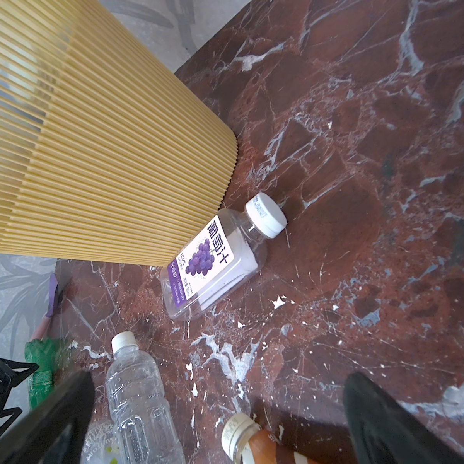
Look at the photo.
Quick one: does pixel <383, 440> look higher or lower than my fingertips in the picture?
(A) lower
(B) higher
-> A
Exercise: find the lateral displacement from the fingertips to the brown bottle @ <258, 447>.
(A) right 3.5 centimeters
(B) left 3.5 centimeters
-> A
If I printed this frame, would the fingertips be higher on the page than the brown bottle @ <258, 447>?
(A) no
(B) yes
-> B
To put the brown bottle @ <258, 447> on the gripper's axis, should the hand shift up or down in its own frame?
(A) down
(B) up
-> A
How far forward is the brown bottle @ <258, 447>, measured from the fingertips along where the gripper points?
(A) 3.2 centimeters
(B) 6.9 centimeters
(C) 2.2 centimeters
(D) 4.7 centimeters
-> D
